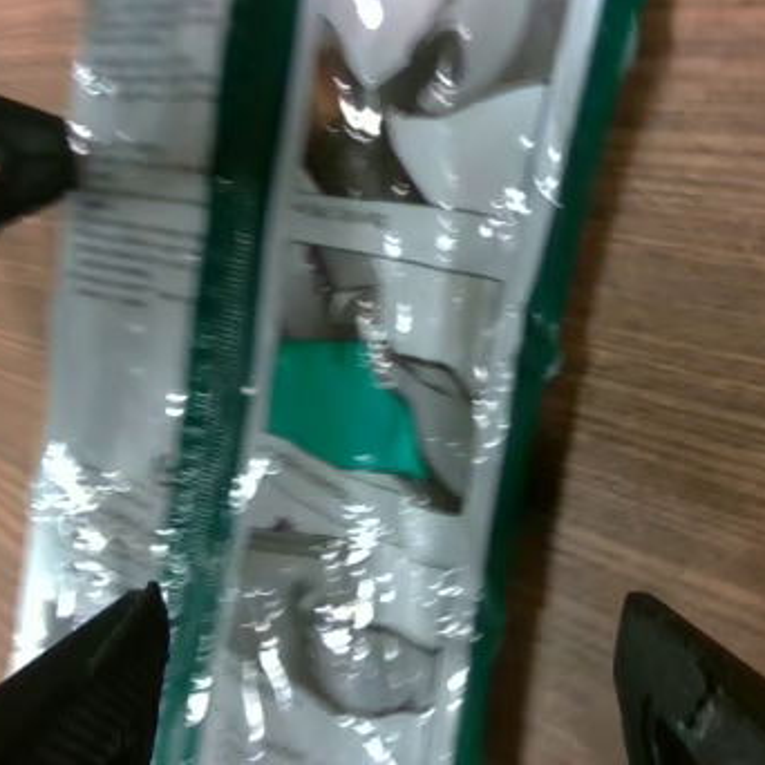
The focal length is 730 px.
Operator: Relative to the gripper's current aim, how far over and up or down is the packet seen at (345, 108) (cm)? Reply in plain English.
Robot: Correction is 1 cm left and 6 cm up.
Operator: How far in the gripper's pointing direction does the packet lie beyond the fingertips (cm)? Reply in plain English.
Robot: Approx. 6 cm.
